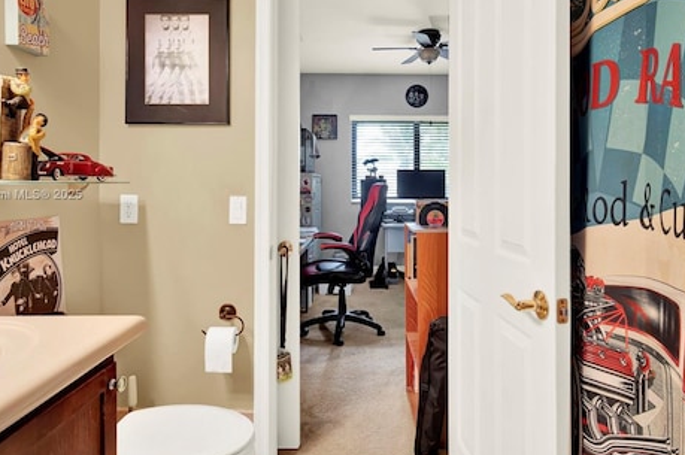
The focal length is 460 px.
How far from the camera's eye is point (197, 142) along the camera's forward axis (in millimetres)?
1938

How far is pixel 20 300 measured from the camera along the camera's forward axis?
1.56 m

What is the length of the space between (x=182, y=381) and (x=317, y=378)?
1142 millimetres

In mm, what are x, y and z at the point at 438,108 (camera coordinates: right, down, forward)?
(1316, -1641, 6165)

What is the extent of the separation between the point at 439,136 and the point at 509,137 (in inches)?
206

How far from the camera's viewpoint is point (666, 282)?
2.74 feet

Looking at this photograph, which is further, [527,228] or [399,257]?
[399,257]

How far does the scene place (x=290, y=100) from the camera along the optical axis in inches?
80.8

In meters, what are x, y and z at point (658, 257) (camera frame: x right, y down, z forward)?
(0.60, 0.06, 0.85)

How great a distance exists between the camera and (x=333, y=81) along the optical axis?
6134 millimetres

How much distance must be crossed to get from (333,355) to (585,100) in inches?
106

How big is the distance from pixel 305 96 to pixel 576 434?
557 centimetres

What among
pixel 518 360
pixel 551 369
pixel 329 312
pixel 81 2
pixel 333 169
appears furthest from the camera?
pixel 333 169

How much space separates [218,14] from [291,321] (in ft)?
4.47

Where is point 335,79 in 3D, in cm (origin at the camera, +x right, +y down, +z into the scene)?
(-9, -200, 613)

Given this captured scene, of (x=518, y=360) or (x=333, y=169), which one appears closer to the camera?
(x=518, y=360)

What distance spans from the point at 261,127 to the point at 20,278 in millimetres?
954

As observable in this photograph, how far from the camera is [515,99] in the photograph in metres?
1.19

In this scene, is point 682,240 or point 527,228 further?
point 527,228

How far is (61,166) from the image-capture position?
142 centimetres

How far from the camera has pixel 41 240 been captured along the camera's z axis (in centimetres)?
164

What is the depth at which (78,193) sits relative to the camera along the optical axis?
5.92ft

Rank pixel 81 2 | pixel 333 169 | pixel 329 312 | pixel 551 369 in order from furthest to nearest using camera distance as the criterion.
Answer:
pixel 333 169
pixel 329 312
pixel 81 2
pixel 551 369
